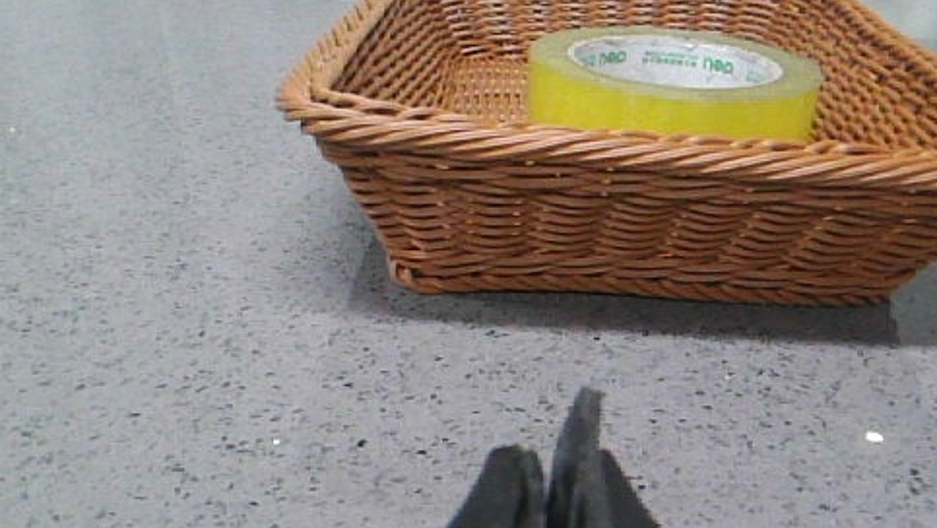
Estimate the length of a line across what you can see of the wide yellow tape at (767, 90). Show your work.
Physical span: about 10.4 cm
Edges: (528, 73), (818, 89)
Span in the image = sqrt((818 - 528)^2 + (89 - 73)^2) = 290 px
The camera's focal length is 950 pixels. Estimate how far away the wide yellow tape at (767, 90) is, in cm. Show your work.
Distance from the camera = focal length * physical span / span in the image = 950 * 10.4 / 290 = 34.1 cm
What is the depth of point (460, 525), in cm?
9.2
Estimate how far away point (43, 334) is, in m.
0.277
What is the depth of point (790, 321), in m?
0.314
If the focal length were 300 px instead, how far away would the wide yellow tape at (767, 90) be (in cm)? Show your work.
Distance from the camera = focal length * physical span / span in the image = 300 * 10.4 / 290 = 10.8 cm
